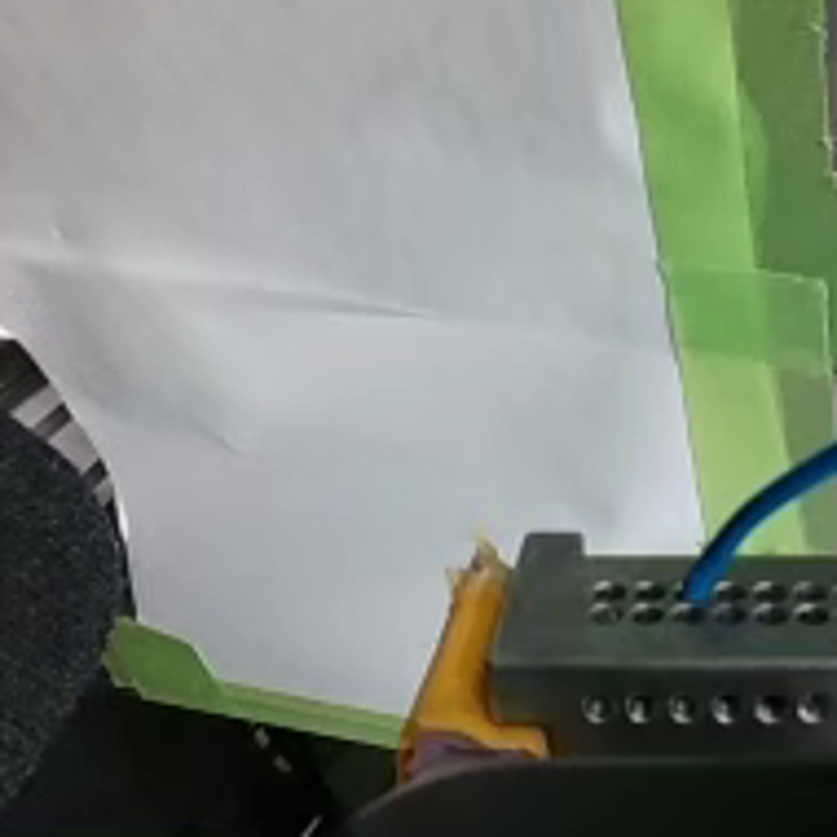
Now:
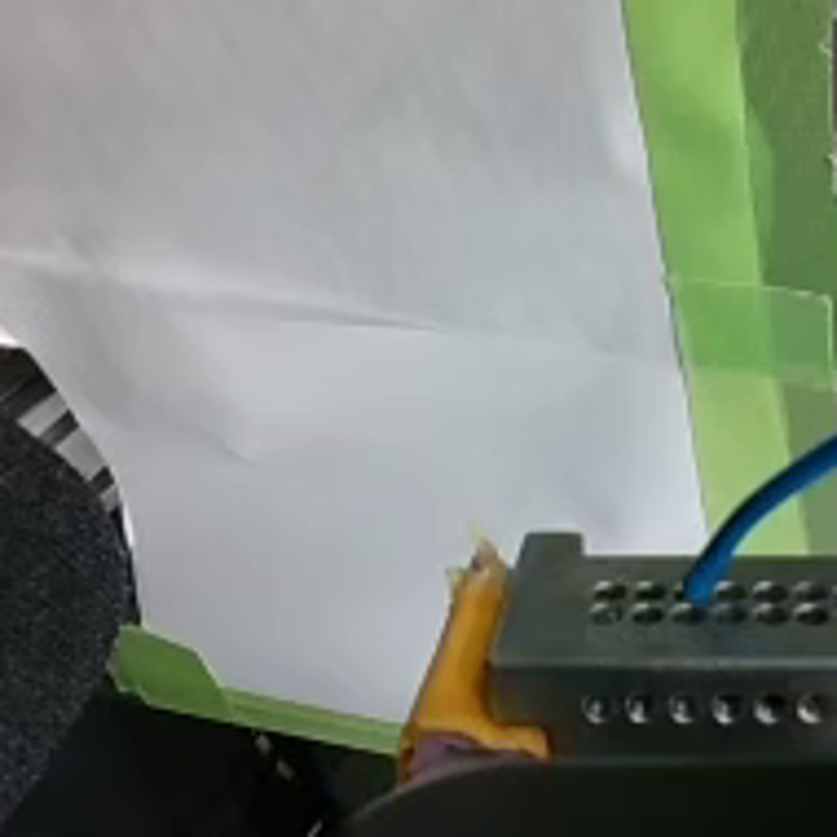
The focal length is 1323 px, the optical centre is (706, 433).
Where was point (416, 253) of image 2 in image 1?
[408, 240]
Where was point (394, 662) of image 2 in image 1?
[390, 654]
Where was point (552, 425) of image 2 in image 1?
[547, 413]
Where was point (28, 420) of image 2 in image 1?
[21, 412]
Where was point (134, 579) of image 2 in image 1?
[129, 571]
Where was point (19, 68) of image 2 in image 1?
[8, 55]
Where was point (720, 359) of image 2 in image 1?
[714, 345]
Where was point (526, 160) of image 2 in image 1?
[518, 145]
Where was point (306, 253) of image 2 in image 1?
[298, 241]
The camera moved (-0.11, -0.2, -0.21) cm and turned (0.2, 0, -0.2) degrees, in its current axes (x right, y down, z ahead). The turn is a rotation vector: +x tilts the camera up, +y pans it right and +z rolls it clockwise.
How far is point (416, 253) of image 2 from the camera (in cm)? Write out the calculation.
Match in image 1: (408, 240)
Lens distortion: small
Without the rotation = (408, 240) rotated by (-0.2, 0, 0.2) degrees = (409, 244)
Shift in y = 244 - 253 = -9 px, too small to triangulate
Depth ~ 33.6 cm
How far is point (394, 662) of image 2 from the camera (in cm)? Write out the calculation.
Match in image 1: (390, 654)
Lens distortion: small
Without the rotation = (390, 654) rotated by (-0.2, 0, 0.2) degrees = (389, 658)
Shift in x = 389 - 394 = -5 px, too small to triangulate
Depth ~ 47.4 cm
